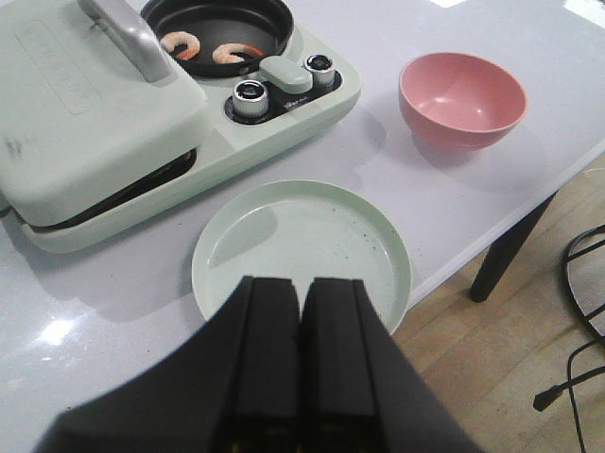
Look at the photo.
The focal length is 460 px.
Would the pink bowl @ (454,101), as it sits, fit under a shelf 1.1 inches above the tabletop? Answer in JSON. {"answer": false}
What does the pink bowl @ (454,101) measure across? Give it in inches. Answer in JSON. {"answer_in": 5.3}
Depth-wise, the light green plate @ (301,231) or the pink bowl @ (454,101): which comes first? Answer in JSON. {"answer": "light green plate"}
